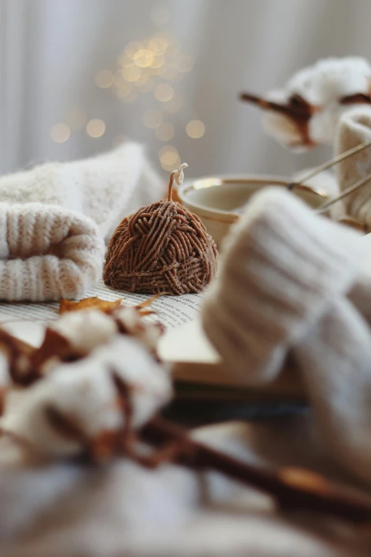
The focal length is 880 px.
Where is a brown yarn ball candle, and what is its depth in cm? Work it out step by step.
Location: (161, 249)
Opposite edges: (103, 277), (205, 229)
Span in pixels = √((205 - 103)² + (277 - 229)²) = 113 px
Real span ≈ 6.5 cm
Depth = focal length · real span / span in pixels = 880 · 6.5 / 113 = 50.6 cm
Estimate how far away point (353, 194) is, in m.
0.594
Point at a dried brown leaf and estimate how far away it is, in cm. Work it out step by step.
Location: (88, 304)
Opposite edges: (59, 306), (120, 304)
Span in pixels = √((120 - 59)² + (306 - 304)²) = 61 px
Real span ≈ 3.3 cm
Depth = focal length · real span / span in pixels = 880 · 3.3 / 61 = 47.6 cm
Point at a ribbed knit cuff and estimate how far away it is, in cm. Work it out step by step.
Location: (276, 282)
Opposite edges: (229, 367), (313, 212)
Span in pixels = √((313 - 229)² + (367 - 212)²) = 176 px
Real span ≈ 7.1 cm
Depth = focal length · real span / span in pixels = 880 · 7.1 / 176 = 35.5 cm
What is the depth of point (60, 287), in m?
0.479
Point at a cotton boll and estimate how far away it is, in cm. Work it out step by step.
Location: (138, 375)
Opposite edges: (114, 338), (158, 409)
Span in pixels = √((158 - 114)² + (409 - 338)²) = 84 px
Real span ≈ 3.3 cm
Depth = focal length · real span / span in pixels = 880 · 3.3 / 84 = 34.6 cm
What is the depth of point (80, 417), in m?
0.335
